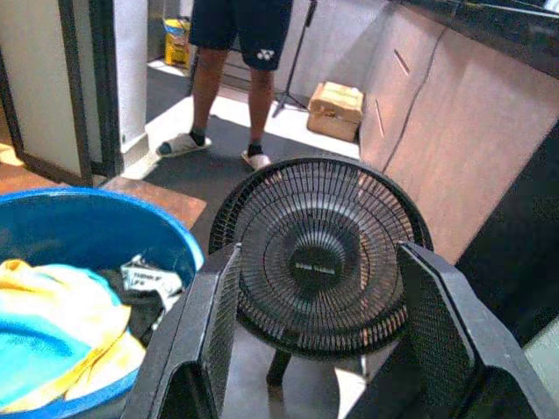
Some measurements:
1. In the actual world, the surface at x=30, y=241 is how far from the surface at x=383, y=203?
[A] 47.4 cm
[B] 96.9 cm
A
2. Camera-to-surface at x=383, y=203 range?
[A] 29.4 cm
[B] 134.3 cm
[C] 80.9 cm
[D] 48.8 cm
D
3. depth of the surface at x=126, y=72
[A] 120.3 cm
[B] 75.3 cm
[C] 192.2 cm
A
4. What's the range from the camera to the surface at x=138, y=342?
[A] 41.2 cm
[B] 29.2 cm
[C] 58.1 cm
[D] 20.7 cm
A
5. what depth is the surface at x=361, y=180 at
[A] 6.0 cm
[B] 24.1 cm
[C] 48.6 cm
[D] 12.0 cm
C
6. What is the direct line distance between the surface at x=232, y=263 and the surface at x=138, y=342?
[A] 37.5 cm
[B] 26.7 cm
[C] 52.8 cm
A
